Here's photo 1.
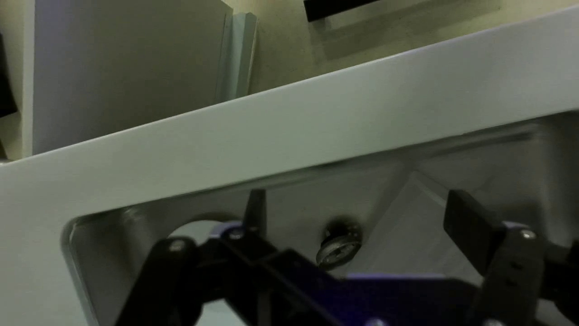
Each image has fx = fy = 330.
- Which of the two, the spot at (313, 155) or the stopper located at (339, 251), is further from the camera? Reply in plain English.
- The stopper located at (339, 251) is further away.
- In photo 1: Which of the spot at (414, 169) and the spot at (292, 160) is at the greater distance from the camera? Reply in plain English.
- The spot at (414, 169), by depth.
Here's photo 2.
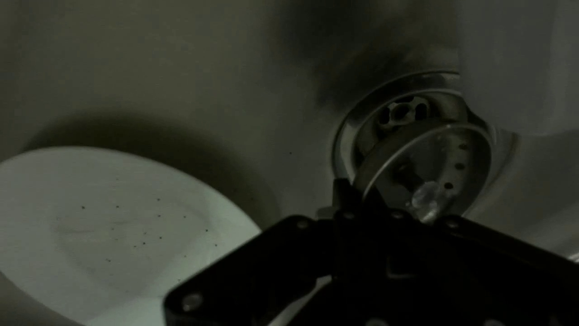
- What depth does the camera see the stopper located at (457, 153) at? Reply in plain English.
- Roughly 0.180 m from the viewpoint.
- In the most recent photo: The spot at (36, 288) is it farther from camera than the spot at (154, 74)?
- Yes
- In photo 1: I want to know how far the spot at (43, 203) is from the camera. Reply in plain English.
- Looks like 0.481 m.
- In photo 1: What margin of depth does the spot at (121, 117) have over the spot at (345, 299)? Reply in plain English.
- The spot at (121, 117) is farther by 0.593 m.
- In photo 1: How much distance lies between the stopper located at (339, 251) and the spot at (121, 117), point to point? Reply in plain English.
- Around 0.499 m.
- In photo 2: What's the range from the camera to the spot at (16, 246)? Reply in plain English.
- About 0.248 m.
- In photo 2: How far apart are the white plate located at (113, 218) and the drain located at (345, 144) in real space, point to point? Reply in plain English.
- I'd say 0.179 m.
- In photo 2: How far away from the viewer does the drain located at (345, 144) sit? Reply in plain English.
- Around 0.211 m.
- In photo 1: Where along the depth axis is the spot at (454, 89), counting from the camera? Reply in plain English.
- Close to 0.347 m.
